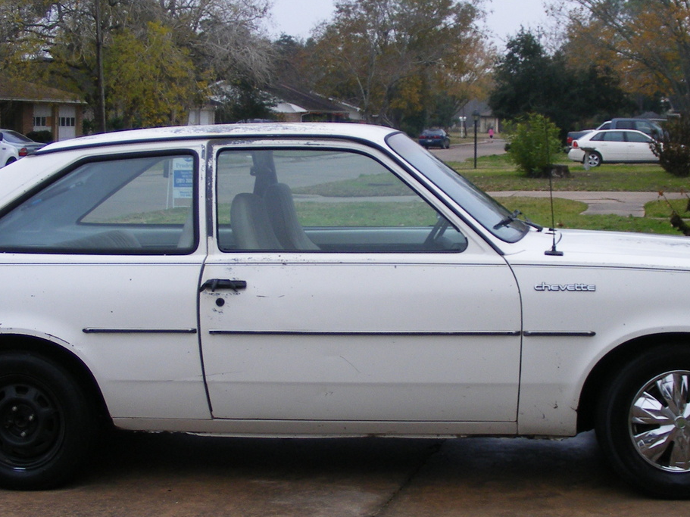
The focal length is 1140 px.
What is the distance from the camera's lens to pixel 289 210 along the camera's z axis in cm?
525

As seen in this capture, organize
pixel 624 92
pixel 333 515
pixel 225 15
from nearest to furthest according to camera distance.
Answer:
pixel 333 515
pixel 225 15
pixel 624 92

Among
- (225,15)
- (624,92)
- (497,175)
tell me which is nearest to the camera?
(497,175)

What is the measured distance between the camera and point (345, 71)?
6990cm

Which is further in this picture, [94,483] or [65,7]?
[65,7]

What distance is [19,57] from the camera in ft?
123

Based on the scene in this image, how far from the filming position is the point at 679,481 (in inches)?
194

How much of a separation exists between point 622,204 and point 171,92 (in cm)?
2028

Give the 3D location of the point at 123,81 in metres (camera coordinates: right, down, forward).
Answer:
(-7.09, -5.66, 36.77)

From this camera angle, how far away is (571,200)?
22093 mm

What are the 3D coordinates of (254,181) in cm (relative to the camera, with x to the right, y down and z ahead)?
(-41, -35, 523)

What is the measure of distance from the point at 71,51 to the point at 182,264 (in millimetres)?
34751

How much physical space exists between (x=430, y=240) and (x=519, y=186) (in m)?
22.9

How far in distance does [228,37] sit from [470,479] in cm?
3772

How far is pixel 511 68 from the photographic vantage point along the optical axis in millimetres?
64231

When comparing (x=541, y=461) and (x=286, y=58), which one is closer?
(x=541, y=461)

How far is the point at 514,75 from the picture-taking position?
6406 centimetres

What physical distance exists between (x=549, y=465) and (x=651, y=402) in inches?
37.0

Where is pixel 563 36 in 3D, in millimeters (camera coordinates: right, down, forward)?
(11201, -11344, 58331)

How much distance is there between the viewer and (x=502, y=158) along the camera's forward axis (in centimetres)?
4892

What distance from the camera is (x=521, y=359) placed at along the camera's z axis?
191 inches

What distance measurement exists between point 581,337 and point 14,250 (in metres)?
2.58

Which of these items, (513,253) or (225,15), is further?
(225,15)
